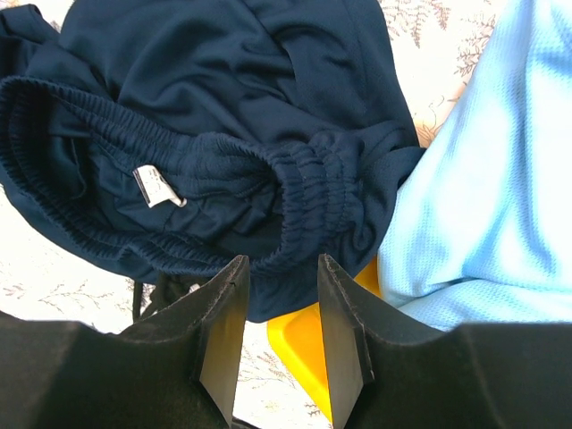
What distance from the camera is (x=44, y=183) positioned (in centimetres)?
25.7

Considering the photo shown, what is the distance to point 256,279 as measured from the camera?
195 millimetres

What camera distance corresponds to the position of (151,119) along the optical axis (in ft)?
0.883

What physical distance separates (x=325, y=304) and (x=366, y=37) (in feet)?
0.540

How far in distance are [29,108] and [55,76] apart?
0.035 meters

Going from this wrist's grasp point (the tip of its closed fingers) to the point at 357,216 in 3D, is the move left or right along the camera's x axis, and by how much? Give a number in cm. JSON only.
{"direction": "right", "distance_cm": 3.7}

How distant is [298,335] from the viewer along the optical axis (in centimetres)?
21.1

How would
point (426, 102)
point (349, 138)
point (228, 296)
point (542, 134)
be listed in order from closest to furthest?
point (228, 296), point (542, 134), point (349, 138), point (426, 102)

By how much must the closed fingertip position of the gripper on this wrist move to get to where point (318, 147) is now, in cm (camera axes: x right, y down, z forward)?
(1.8, -5.6, 3.1)

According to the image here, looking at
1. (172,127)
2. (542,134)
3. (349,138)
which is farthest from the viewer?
(172,127)

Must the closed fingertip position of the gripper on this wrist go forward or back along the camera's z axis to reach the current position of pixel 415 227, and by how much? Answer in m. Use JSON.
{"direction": "forward", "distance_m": 0.033}

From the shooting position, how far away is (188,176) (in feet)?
0.844

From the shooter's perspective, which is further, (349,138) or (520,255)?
(349,138)

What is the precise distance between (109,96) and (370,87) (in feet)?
0.667

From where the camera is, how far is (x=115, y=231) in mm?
271

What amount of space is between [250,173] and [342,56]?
0.292ft

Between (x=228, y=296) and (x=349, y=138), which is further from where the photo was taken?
(x=349, y=138)

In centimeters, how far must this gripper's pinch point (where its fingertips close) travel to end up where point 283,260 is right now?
1.9

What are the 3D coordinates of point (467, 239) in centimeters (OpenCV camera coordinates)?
(9.0, 1.1, 17.4)

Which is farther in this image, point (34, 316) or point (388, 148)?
point (34, 316)

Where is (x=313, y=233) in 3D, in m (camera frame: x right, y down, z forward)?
(0.013, 0.007, 0.166)

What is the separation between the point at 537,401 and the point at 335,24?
8.52 inches

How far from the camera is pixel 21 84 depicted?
23.5cm

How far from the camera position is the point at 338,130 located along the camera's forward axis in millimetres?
226

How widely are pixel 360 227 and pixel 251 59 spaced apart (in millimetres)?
132

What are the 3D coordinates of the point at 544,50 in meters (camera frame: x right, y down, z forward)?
(0.096, -0.062, 0.129)

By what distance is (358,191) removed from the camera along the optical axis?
185mm
